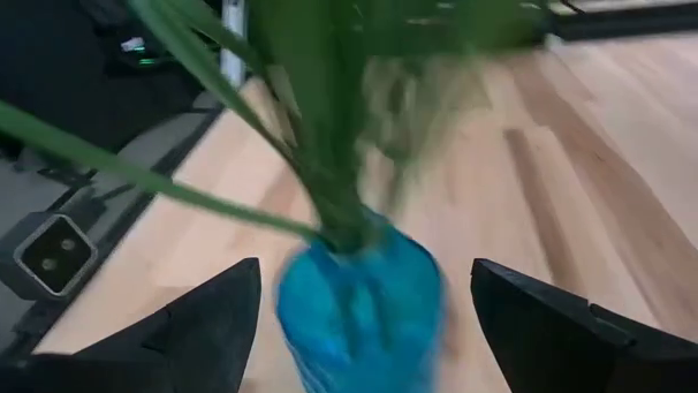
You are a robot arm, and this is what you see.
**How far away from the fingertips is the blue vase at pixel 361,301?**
Measured from the fingertips, the blue vase at pixel 361,301 is 0.7 inches away.

